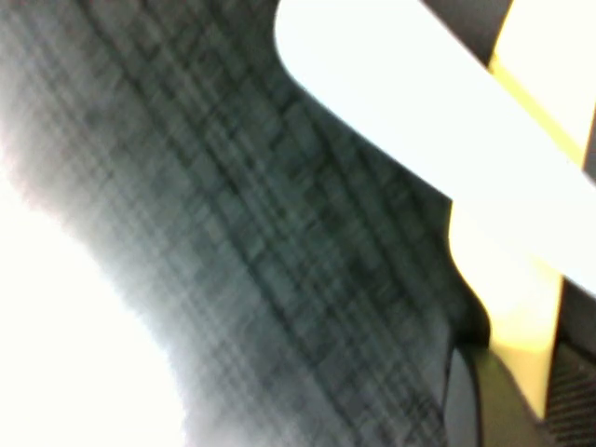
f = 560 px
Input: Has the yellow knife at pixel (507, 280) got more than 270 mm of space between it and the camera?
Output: No
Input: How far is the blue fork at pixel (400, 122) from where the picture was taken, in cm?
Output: 11.0 cm
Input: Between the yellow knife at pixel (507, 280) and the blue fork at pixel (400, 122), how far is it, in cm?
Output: 4.0 cm
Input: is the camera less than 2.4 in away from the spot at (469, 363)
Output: No
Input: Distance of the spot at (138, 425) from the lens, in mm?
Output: 136 mm
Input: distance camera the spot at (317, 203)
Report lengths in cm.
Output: 11.8 cm
